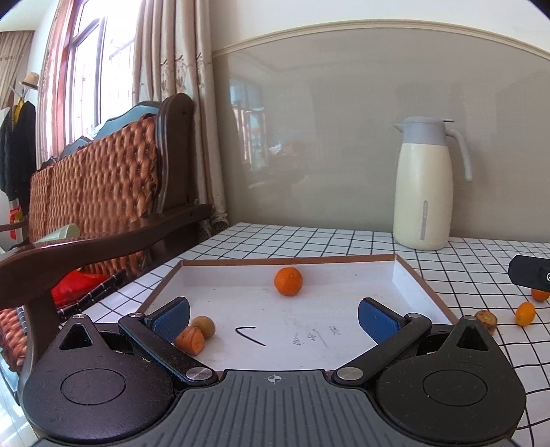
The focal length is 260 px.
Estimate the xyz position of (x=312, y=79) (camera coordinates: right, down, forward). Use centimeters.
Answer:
(9.8, -41.3, 57.7)

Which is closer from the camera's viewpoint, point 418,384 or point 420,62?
point 418,384

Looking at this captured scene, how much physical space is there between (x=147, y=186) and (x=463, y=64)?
0.892 m

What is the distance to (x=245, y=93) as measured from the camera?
0.656 m

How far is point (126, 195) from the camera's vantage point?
2.123 feet

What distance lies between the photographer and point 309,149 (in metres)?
0.641

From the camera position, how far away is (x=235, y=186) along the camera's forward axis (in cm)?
75.9

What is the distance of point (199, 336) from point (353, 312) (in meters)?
0.187

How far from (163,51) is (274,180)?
583 mm

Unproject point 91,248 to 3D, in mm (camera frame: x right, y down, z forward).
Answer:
(-332, 20, 378)

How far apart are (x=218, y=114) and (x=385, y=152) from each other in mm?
495

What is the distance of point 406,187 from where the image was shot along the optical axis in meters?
0.460

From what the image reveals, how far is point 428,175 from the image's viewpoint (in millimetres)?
424

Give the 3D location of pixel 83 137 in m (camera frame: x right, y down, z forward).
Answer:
(-0.892, -0.465, 0.882)

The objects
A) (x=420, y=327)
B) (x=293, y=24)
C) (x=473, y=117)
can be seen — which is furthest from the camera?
(x=293, y=24)

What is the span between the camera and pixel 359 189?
620mm

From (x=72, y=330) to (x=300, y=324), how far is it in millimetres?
254

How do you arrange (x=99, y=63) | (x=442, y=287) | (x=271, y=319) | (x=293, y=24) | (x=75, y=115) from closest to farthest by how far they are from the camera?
(x=271, y=319), (x=442, y=287), (x=293, y=24), (x=99, y=63), (x=75, y=115)

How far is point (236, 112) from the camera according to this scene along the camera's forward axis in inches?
26.97

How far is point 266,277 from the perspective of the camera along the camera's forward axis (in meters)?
0.374

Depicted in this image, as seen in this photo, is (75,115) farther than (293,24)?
Yes

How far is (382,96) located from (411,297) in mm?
490

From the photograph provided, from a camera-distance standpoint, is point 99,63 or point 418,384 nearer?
point 418,384
